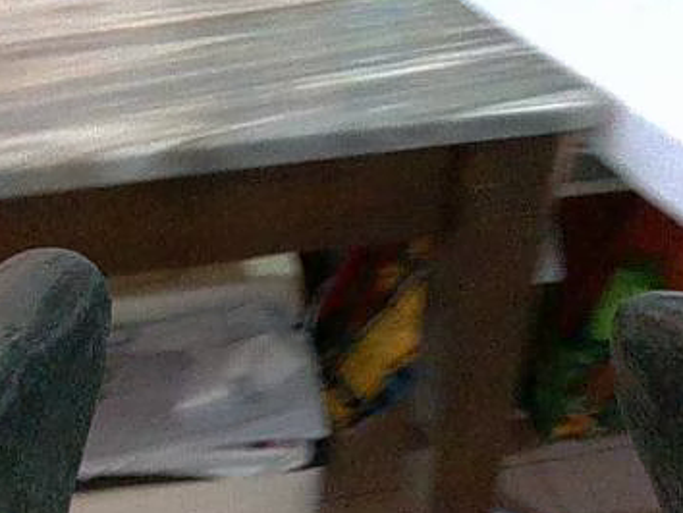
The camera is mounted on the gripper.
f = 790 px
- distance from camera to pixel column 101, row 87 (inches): 17.9
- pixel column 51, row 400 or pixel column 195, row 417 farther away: pixel column 195, row 417
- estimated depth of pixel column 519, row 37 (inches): 20.5
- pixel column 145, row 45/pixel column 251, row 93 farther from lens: pixel column 145, row 45
